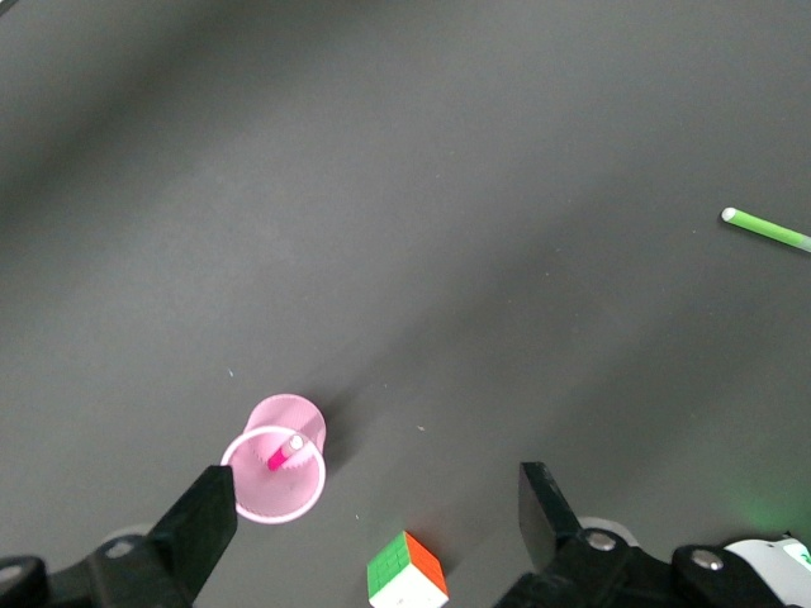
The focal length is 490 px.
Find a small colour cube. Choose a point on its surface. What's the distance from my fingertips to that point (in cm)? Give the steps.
Where the fingertips would meet: pixel (378, 495), depth ≈ 16.4 cm
Small colour cube: pixel (407, 579), depth ≈ 49.8 cm
Forward = object depth − fingertip depth = 49.8 − 16.4 = 33.4 cm
Right of the fingertips ≈ 0.8 cm
Down from the fingertips ≈ 21.3 cm
Total distance = √(forward² + right² + down²) = √(33.4² + 0.8² + 21.3²) = 39.6 cm
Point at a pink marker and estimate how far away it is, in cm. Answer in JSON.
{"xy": [274, 465], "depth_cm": 50.9}
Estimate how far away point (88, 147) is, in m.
0.456
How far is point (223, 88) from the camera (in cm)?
46.2
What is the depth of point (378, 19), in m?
0.469
